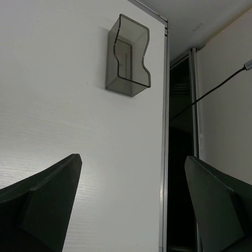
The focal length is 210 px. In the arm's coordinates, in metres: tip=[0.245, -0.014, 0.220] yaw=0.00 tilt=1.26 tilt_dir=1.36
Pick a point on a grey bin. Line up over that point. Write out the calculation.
Grey bin: pixel (130, 55)
Going straight down, the gripper lands at: (54, 183)
Offset right in the image ≈ 0.146 m
Offset up in the image ≈ 0.317 m
Image right, in the arm's axes = (cos(yaw), sin(yaw)) = (cos(0.00), sin(0.00)) = (1.000, 0.000)
Image up, in the arm's axes = (-sin(yaw), cos(yaw)) = (0.000, 1.000)
Move = offset right * image right + offset up * image up = 0.146 * (1.000, 0.000) + 0.317 * (0.000, 1.000) = (0.146, 0.317) m
Goal = tip + move = (0.245, -0.014) + (0.146, 0.317) = (0.391, 0.303) m
Length of the move = sqrt(0.146^2 + 0.317^2) = 0.349 m
Already lined up (within 0.02 m)? 0.349 >= 0.02, so no
